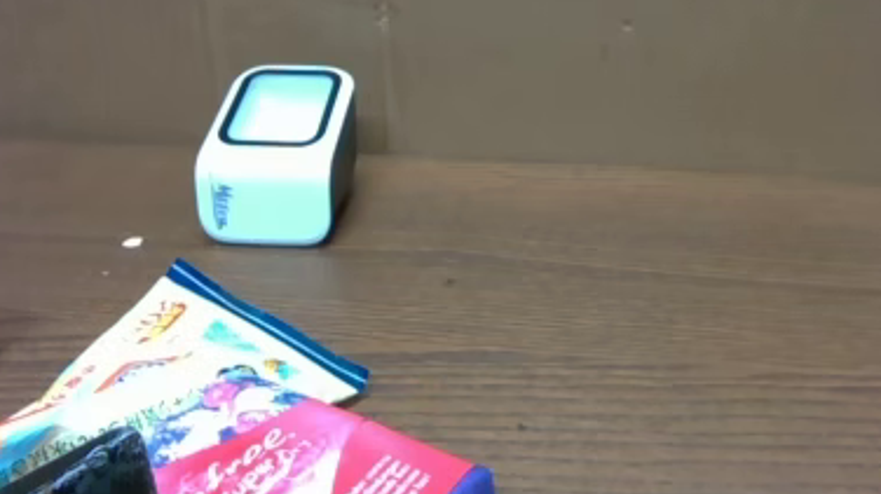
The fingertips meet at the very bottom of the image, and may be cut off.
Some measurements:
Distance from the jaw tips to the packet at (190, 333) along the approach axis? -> The packet at (190, 333): 22.3 centimetres.
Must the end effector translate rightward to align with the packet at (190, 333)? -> No.
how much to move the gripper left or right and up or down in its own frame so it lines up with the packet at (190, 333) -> It's 15.4 centimetres to the left and 13.6 centimetres down.
